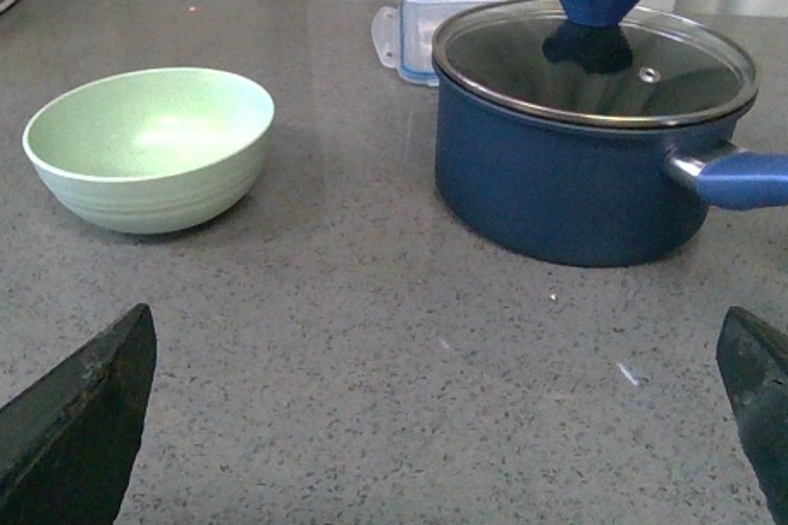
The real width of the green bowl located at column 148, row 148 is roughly 5 inches.
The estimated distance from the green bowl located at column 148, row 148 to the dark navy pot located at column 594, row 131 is 11 inches.
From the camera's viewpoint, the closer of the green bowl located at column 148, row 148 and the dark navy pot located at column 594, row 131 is the dark navy pot.
